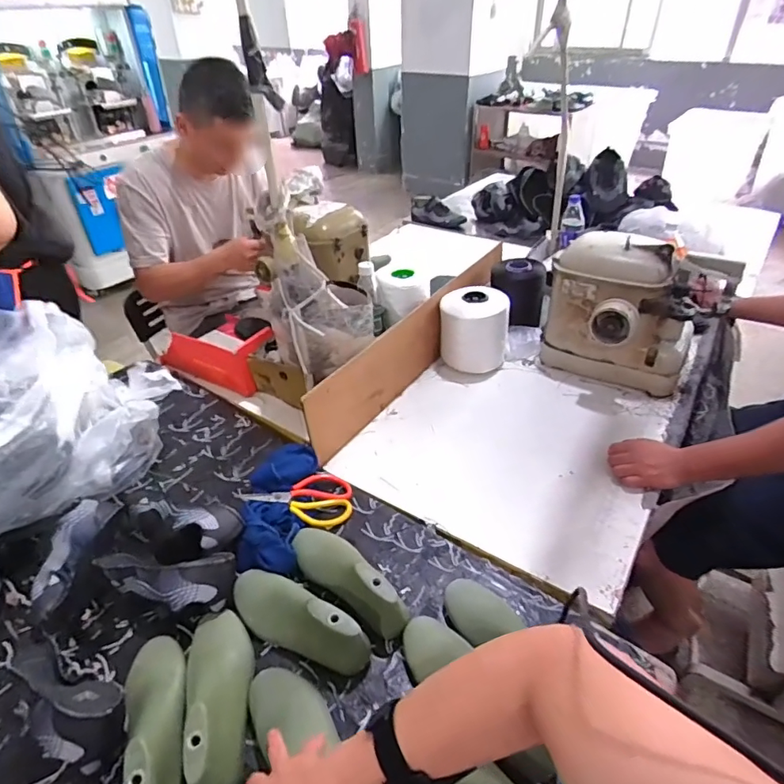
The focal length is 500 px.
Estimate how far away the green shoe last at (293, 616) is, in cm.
64.6
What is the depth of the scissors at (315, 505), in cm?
82.4
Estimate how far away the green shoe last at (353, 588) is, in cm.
69.3
